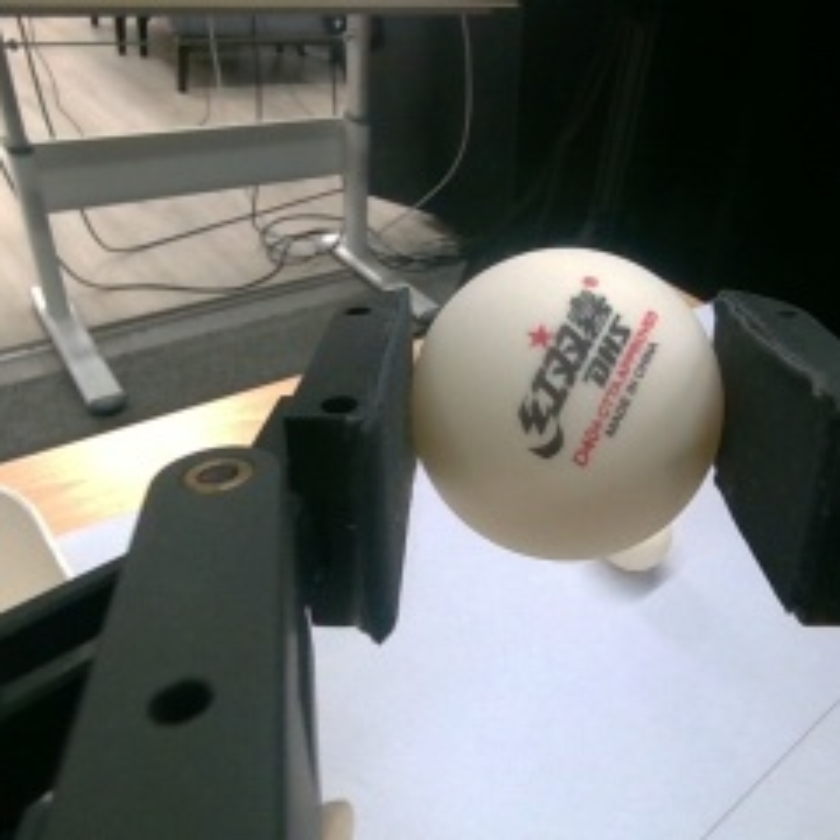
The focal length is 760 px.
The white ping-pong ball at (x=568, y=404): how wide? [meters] ~0.043 m.
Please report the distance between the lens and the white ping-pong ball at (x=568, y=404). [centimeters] ~10.0 cm.
